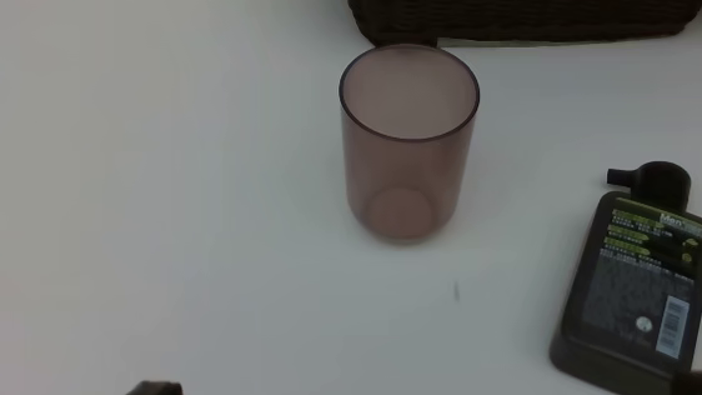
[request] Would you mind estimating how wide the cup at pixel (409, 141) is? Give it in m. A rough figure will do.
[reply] 0.06
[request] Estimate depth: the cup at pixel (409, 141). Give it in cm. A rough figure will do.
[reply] 35
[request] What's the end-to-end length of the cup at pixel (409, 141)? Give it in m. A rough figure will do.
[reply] 0.11
